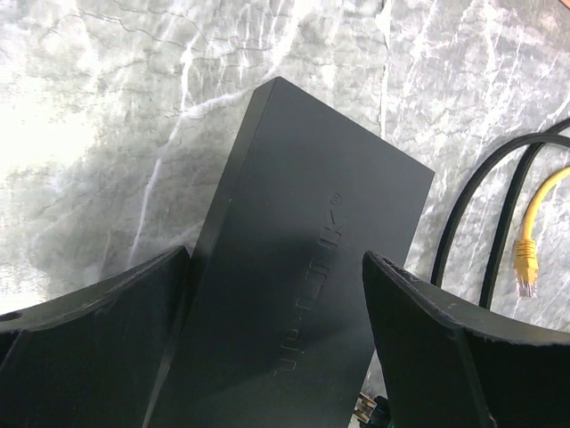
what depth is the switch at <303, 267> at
0.15m or so.

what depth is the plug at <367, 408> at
0.20m or so.

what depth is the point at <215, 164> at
0.15m or so.

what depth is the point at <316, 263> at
0.15m or so.

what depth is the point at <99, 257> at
0.14m or so.

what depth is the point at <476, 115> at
0.23m or so.

